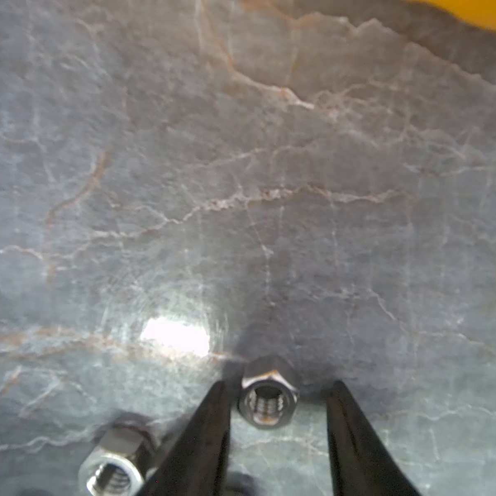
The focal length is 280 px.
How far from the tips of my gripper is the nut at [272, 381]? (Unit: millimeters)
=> 10 millimeters
